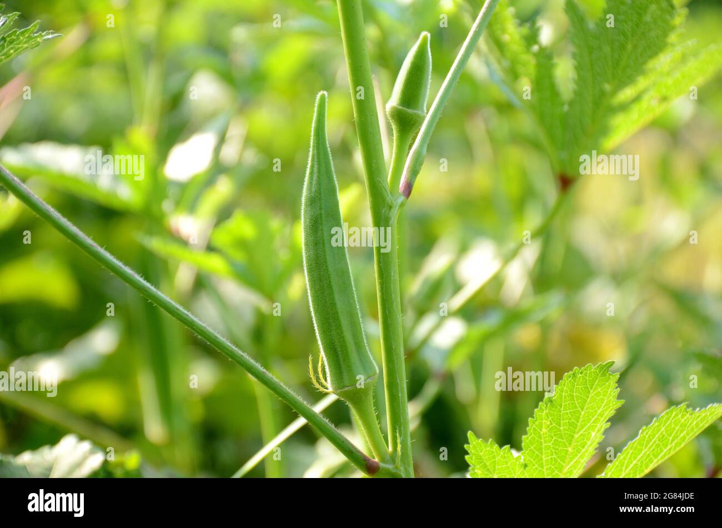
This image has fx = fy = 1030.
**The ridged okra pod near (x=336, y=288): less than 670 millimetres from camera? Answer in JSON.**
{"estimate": true}

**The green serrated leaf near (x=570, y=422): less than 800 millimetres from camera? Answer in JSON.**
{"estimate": true}

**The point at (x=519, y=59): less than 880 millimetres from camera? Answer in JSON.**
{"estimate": true}

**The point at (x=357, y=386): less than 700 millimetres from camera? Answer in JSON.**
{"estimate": true}

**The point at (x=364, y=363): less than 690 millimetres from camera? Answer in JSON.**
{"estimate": true}

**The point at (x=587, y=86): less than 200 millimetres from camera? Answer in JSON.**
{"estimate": false}

